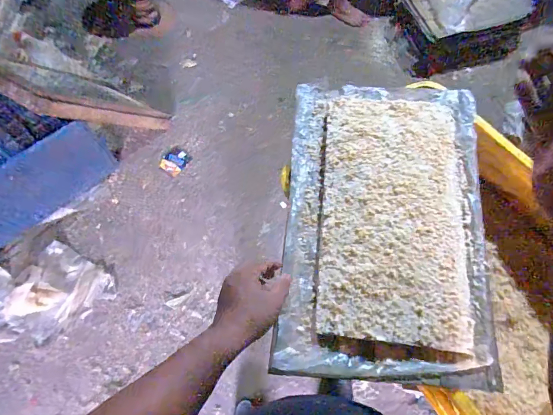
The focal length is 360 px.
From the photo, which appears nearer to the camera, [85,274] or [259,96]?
[85,274]

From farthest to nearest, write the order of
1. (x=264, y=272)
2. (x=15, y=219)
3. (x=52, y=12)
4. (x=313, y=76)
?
1. (x=313, y=76)
2. (x=52, y=12)
3. (x=15, y=219)
4. (x=264, y=272)

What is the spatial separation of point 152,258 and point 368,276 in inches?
45.61

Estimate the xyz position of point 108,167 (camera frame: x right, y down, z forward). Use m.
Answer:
(-0.721, -0.173, 1.630)

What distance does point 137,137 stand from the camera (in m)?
1.684

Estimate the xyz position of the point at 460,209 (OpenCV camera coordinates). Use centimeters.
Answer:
(30.1, 0.3, 55.5)

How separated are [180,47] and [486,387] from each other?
2.023m

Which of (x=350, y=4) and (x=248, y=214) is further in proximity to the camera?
(x=350, y=4)

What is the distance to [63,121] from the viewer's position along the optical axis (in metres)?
1.518

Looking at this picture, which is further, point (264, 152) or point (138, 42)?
point (138, 42)

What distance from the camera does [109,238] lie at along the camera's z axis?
1536 mm

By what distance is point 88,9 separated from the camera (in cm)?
181.5

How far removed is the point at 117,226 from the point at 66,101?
527mm

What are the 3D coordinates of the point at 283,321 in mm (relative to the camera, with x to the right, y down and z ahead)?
(12, 166, 521)

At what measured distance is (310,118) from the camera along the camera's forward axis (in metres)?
0.681

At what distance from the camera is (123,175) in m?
1.628

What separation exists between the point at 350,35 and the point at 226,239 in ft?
4.433

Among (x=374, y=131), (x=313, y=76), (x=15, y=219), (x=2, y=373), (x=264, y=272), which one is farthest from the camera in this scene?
(x=313, y=76)

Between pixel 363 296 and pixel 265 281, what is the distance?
0.141 meters

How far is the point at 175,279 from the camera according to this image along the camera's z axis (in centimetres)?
143.1

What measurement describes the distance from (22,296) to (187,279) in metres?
0.583

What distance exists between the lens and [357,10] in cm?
189.2

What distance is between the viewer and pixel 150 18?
190.7 centimetres
